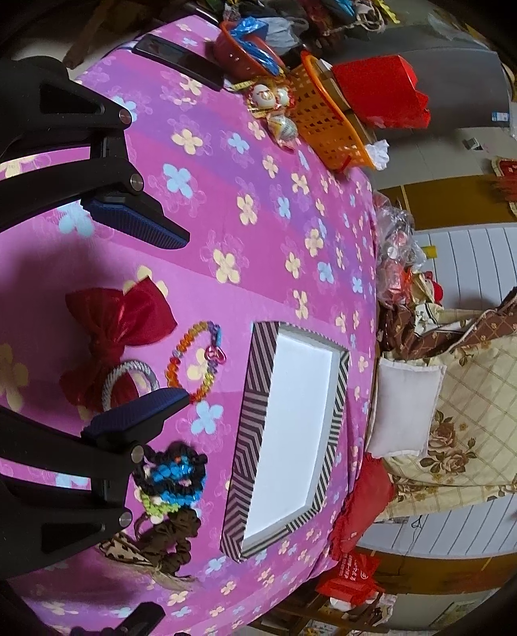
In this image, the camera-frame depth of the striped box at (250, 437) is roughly 24.4 centimetres.
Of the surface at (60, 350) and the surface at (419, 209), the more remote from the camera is the surface at (419, 209).
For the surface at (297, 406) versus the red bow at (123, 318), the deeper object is the surface at (297, 406).
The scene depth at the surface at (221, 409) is 24.6 centimetres.
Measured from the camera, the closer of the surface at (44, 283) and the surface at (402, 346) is the surface at (44, 283).
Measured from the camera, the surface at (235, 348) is 26.6 centimetres away.
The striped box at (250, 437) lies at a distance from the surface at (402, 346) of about 80.5 centimetres.
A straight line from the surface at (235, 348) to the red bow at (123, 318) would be 13.6 centimetres long.
